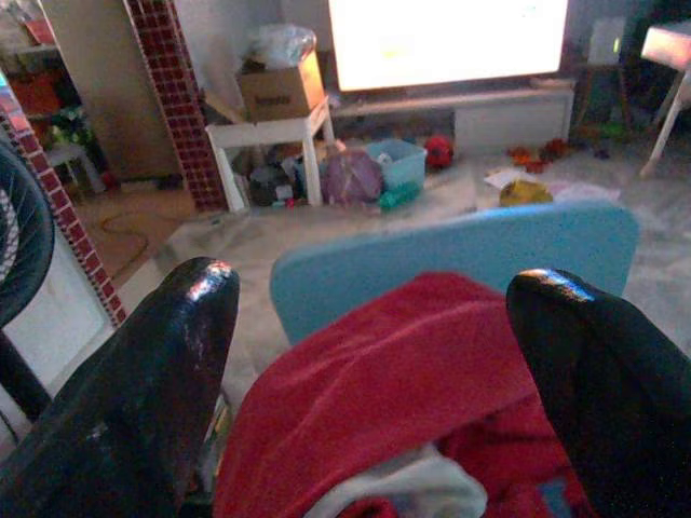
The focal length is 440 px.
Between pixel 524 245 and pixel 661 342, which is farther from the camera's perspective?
pixel 524 245

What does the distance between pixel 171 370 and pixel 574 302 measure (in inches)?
2.75

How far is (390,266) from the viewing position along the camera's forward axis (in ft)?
1.415

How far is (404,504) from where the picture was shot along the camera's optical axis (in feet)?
0.704

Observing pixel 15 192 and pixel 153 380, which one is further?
pixel 15 192

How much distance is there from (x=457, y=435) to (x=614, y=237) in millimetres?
296

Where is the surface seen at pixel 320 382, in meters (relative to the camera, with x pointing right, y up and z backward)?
(-0.019, -0.084, -0.292)

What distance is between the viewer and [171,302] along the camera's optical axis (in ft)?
0.248

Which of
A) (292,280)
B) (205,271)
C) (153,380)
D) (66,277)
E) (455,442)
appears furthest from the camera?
(66,277)

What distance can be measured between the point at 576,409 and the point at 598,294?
0.021 meters

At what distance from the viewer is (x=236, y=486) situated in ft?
0.824

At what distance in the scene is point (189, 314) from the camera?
0.075 m

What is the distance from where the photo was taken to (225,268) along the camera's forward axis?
0.098 metres

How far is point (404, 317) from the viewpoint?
0.341 m

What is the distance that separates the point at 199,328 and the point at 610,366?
0.068 metres

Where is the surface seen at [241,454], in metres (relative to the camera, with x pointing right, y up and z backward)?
(-0.066, -0.120, -0.264)

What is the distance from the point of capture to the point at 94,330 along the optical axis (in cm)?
124.2

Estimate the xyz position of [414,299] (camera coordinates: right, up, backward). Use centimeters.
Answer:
(5.5, -3.4, -36.4)

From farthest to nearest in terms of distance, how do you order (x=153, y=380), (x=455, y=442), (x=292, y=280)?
(x=292, y=280), (x=455, y=442), (x=153, y=380)

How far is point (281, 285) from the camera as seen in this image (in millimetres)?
432

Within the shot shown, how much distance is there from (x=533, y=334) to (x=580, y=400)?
1.9 cm

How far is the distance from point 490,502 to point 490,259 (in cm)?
25.5

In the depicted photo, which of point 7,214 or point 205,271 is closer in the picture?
point 205,271
